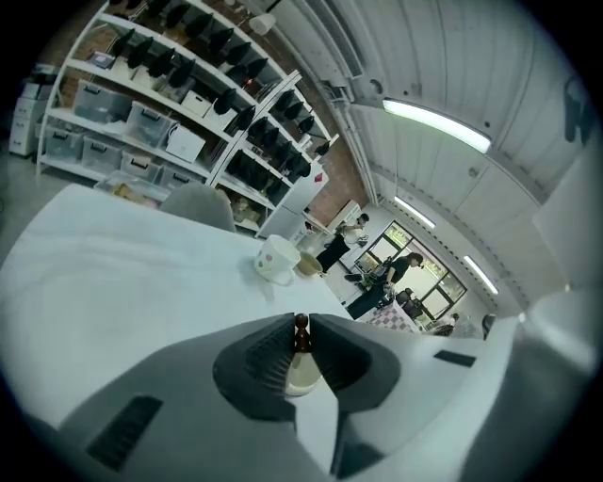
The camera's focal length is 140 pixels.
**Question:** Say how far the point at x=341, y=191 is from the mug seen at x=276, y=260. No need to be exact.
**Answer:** approximately 15 ft

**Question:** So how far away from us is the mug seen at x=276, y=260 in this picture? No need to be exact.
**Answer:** approximately 1 ft

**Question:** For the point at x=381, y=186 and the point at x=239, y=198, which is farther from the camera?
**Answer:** the point at x=381, y=186

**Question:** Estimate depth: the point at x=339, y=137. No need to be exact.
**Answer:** approximately 9 ft

